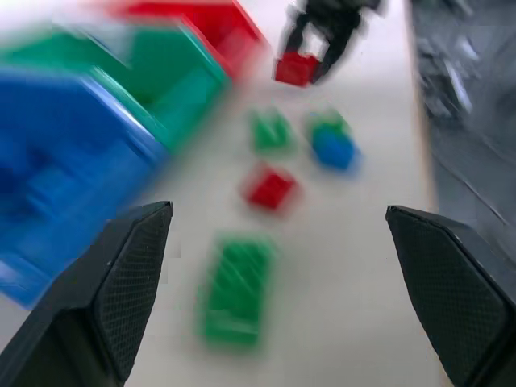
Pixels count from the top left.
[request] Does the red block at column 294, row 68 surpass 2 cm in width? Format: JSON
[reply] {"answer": true}
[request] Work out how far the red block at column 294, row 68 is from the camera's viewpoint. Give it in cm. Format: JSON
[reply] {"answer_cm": 32.2}
